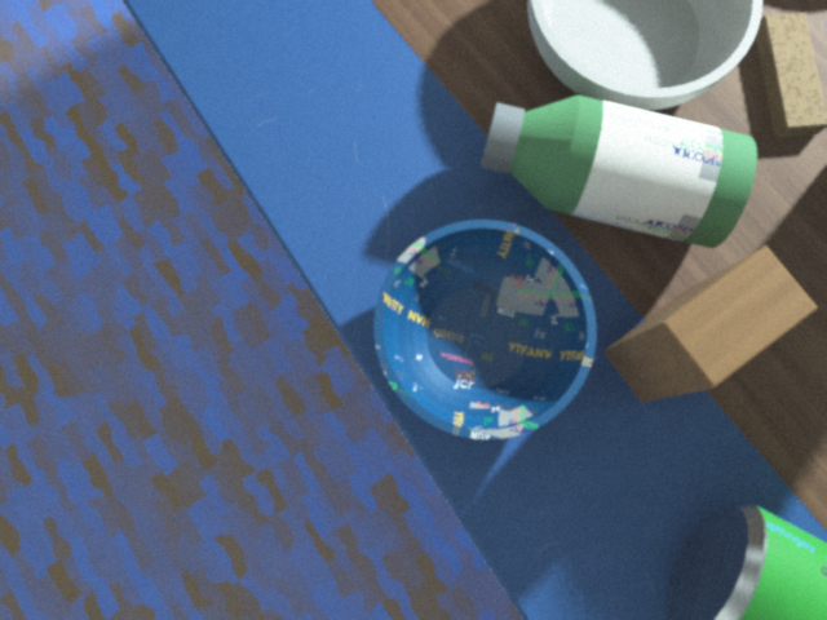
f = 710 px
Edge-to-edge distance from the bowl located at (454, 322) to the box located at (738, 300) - 0.012 m
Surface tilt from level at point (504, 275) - 44 degrees
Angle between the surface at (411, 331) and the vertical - 46 degrees
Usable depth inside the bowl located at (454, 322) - 0.031 m
